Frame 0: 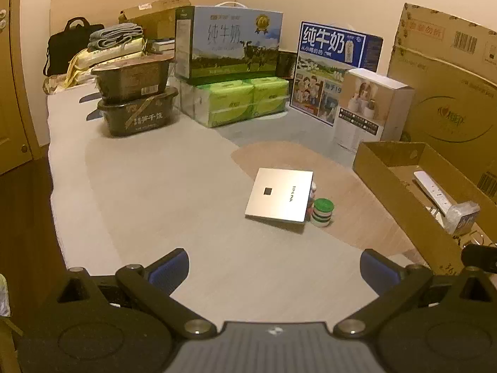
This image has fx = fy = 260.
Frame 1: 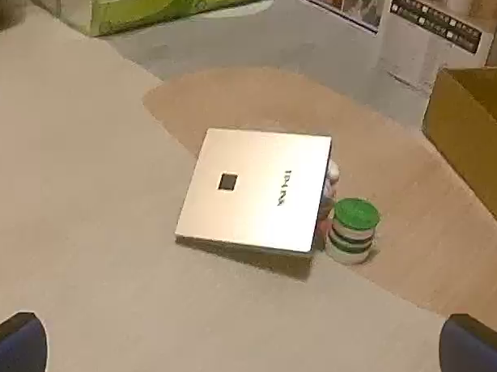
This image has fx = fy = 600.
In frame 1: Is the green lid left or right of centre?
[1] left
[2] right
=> 2
